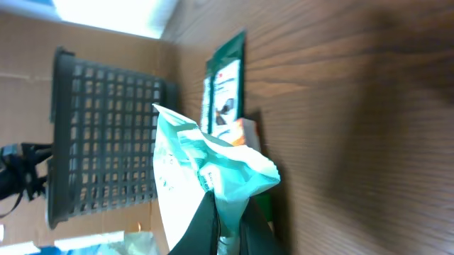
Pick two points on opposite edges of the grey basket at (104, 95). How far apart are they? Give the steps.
Real size ≈ 35.3 cm
Opposite edges: (102, 210), (110, 66)
Size in the image = √((110 - 102)² + (210 - 66)²) = 144 px
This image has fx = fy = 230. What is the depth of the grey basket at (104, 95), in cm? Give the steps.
Depth = focal length · real size / size in the image = 230 · 35.3 / 144 = 56.4 cm
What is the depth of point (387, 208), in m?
0.138
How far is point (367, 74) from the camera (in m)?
0.153
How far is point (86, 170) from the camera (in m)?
0.532
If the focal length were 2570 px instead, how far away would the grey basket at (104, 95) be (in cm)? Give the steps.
Depth = focal length · real size / size in the image = 2570 · 35.3 / 144 = 630.0 cm
